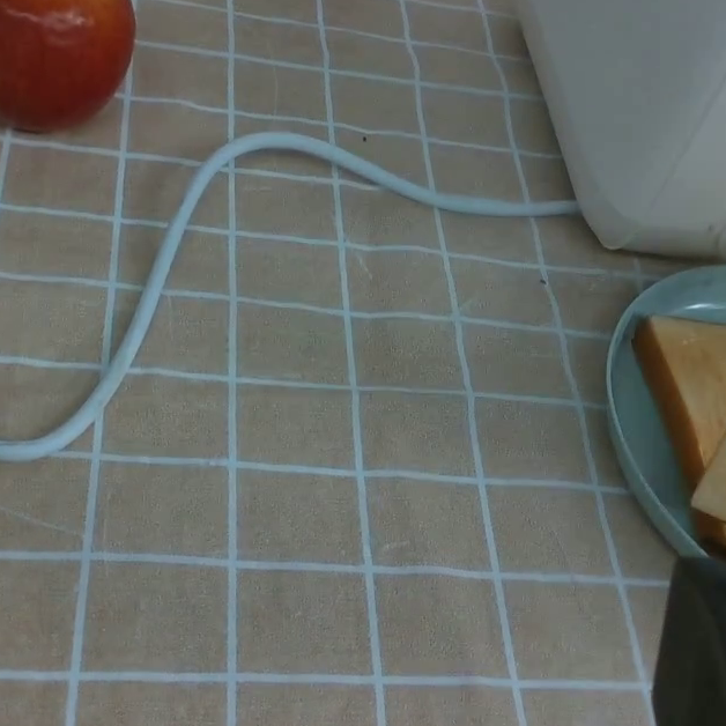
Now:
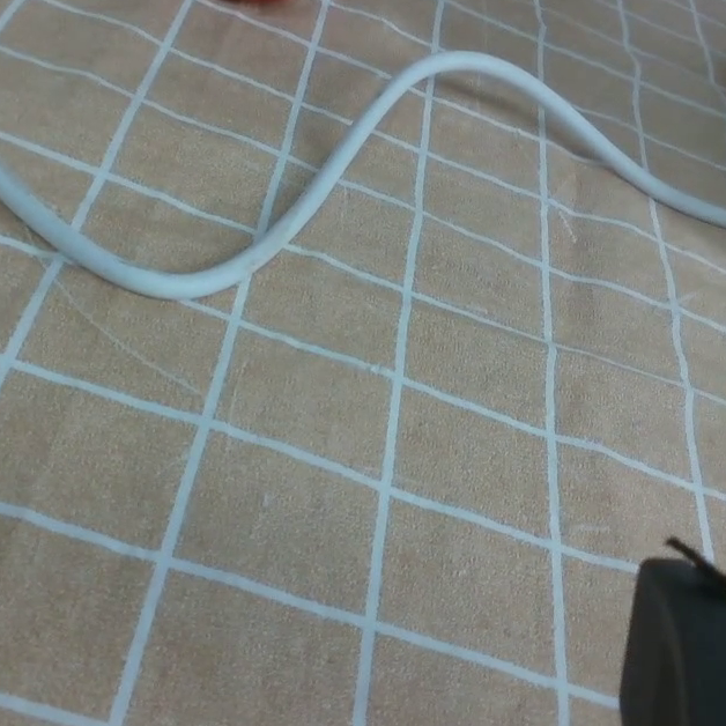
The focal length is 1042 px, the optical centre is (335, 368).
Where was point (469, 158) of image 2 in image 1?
[273, 224]
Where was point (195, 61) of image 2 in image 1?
[23, 210]
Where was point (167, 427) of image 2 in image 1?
[58, 568]
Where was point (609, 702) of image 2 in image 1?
[415, 681]
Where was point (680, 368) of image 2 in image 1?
[463, 375]
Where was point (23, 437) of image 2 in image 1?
out of view
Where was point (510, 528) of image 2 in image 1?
[332, 564]
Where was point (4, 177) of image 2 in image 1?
out of view
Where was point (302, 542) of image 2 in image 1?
[174, 627]
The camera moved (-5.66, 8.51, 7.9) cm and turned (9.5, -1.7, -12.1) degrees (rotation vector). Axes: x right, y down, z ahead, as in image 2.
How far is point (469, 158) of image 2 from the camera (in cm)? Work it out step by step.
In image 1: (273, 224)
Lens distortion: small
Corrected for the turn = (273, 224) rotated by (-9.5, 1.7, 12.1) degrees = (317, 390)
Parallax in y = 390 - 158 = 232 px
Pixels from centre = 390 - 368 = 22 px
Depth = (focal length · move down - pixels from centre · move ahead) / parallax = (1042 · 8.51 - 22 · 7.9) / 232 = (8867.42 - 173.8) / 232 = 8693.62 / 232 = 37.5 cm
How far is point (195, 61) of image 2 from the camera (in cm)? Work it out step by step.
In image 1: (23, 210)
Lens distortion: small
Corrected for the turn = (23, 210) rotated by (-9.5, 1.7, 12.1) degrees = (82, 326)
Parallax in y = 326 - 61 = 265 px
Pixels from centre = 326 - 368 = -42 px
Depth = (focal length · move down - pixels from centre · move ahead) / parallax = (1042 · 8.51 - (-42) · 7.9) / 265 = (8867.42 - (-331.8)) / 265 = 9199.22 / 265 = 34.7 cm
